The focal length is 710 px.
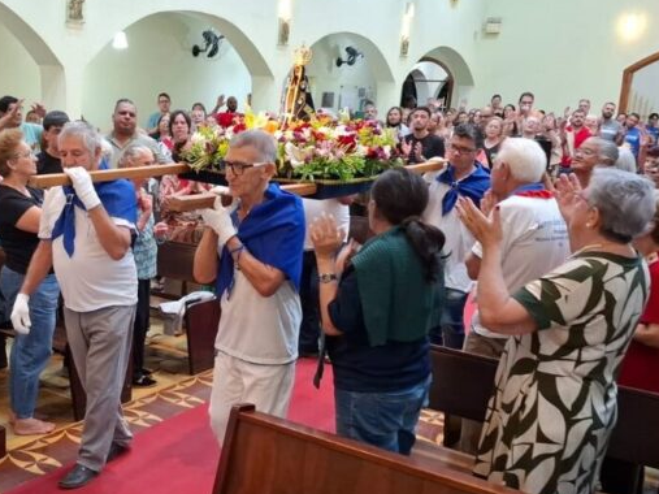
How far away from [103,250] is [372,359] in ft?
4.26

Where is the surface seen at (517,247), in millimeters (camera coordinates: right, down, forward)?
(726, 2, 2717)

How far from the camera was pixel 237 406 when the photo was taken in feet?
6.99

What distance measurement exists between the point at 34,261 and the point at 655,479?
3.26 m

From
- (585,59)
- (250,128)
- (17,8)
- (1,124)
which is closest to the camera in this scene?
(250,128)

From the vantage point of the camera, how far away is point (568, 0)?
15522 millimetres

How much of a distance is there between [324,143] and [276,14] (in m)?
9.00

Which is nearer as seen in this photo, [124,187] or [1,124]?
[124,187]

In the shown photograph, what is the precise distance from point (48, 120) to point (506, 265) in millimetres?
3100

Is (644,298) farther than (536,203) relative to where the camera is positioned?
No

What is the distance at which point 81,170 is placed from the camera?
2643mm

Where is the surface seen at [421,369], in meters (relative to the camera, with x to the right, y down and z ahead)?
(0.31, 0.41, 2.39)

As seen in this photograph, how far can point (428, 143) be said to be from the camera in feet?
22.3

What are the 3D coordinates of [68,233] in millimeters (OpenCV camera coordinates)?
(-1067, -56, 2915)

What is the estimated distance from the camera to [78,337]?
306 cm

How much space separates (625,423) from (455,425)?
120 centimetres

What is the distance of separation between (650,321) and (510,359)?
2.02ft

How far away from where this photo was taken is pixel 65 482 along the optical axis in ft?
10.3

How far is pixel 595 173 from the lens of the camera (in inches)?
80.0

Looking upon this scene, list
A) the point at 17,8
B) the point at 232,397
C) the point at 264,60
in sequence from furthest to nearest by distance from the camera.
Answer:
the point at 264,60 > the point at 17,8 > the point at 232,397

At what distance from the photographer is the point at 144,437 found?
3.66 metres

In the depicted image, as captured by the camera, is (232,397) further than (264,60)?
No

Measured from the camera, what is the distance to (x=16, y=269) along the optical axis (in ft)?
11.7
